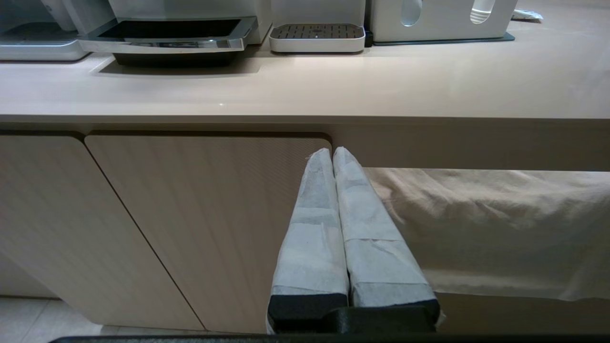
closer to camera (the point at column 292, row 97 vs the point at column 90, row 258):
point at column 292, row 97
farther of the point at column 574, row 297 and the point at column 452, row 42:
point at column 574, row 297
measured distance the point at column 292, row 97 to the point at column 158, row 80 (m):
0.253
farther one between the point at column 158, row 80 and the point at column 506, row 306:
point at column 506, row 306
the point at column 138, row 48–the point at column 506, row 306 distance (m):
1.051
distance camera to the point at column 138, row 48 (m):
0.539
